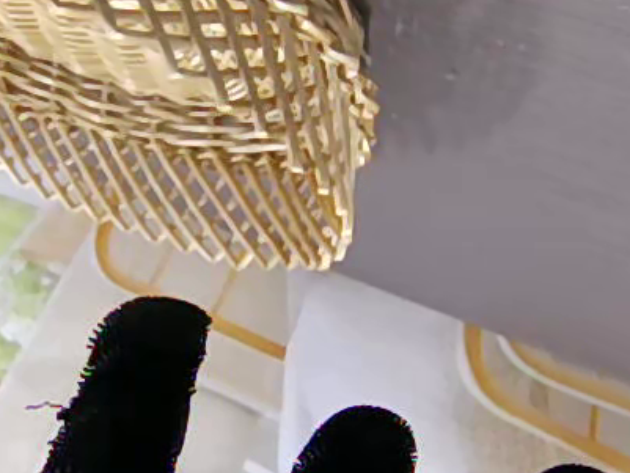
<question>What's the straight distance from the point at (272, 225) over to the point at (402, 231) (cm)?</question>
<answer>The real-world distance between the point at (272, 225) and the point at (402, 231) is approximately 12.7 centimetres.</answer>
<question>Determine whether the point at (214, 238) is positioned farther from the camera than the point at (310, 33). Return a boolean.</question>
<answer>True</answer>
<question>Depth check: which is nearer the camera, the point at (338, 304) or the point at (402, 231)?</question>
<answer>Between the point at (338, 304) and the point at (402, 231), the one more in the foreground is the point at (402, 231).</answer>
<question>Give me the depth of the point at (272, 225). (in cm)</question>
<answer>The point at (272, 225) sits 36.6 centimetres from the camera.</answer>
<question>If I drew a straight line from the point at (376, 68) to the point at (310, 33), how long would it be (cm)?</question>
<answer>The distance of the point at (376, 68) from the point at (310, 33) is about 7.9 centimetres.</answer>
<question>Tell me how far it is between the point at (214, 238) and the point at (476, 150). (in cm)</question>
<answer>The point at (214, 238) and the point at (476, 150) sit about 12.0 centimetres from each other.</answer>
